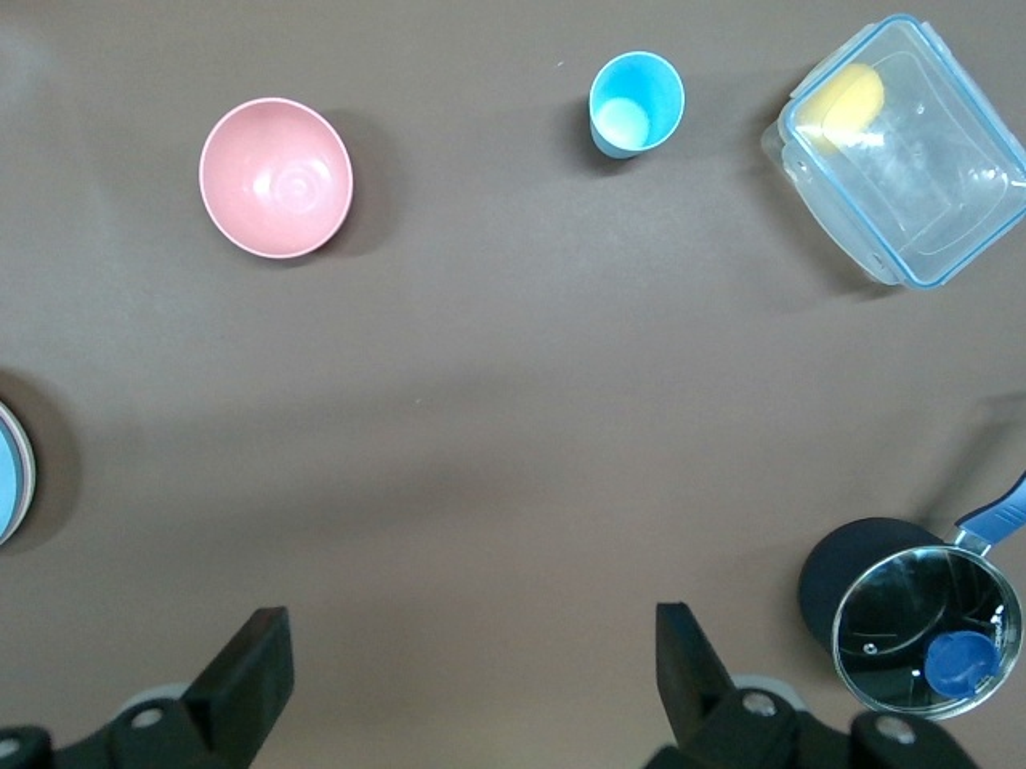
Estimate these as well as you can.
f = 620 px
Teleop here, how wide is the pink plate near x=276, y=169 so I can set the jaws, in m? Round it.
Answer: 0.13 meters
